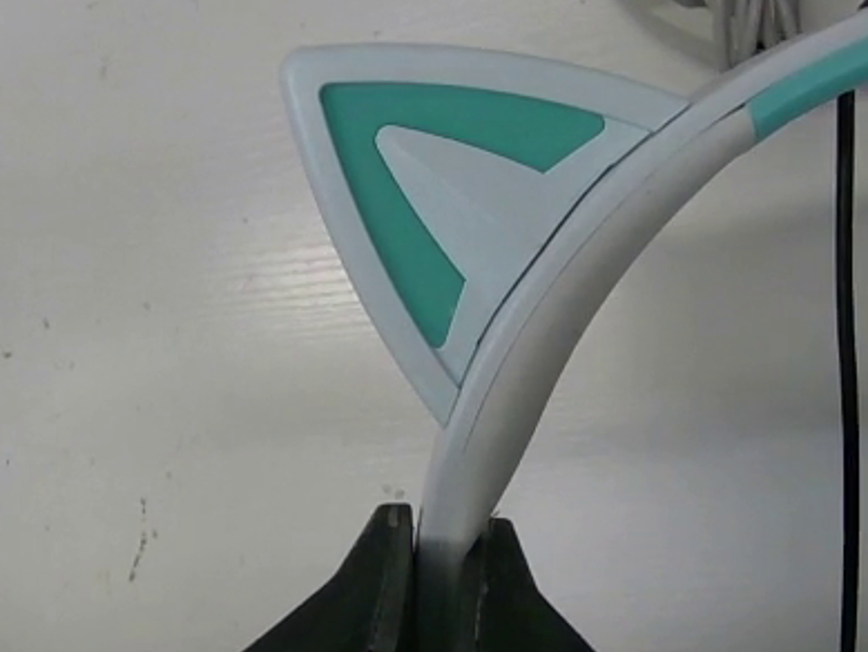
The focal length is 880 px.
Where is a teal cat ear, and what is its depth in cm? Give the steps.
Location: (451, 157)
Edges: (292, 54), (544, 247)
Span in pixels = sqrt((544 - 292)^2 + (247 - 54)^2) = 317 px
Physical span ≈ 4.1 cm
Depth = focal length * physical span / span in pixels = 880 * 4.1 / 317 = 11.4 cm
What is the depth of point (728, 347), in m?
0.324
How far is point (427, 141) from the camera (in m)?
0.115
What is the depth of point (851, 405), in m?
0.318
